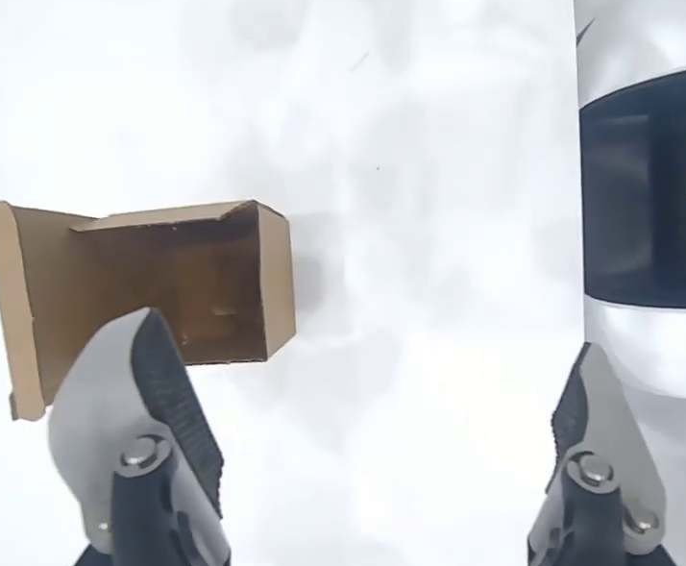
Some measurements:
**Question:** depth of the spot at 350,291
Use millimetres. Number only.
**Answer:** 320

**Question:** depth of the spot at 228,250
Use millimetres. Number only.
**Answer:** 305

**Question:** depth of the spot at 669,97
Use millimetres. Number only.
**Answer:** 586

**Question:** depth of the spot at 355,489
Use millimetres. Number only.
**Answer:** 327

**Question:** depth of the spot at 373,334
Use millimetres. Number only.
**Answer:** 321

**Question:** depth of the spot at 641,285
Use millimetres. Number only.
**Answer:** 566

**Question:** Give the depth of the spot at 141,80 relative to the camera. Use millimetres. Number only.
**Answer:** 321

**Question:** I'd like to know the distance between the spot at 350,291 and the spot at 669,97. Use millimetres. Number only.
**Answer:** 556

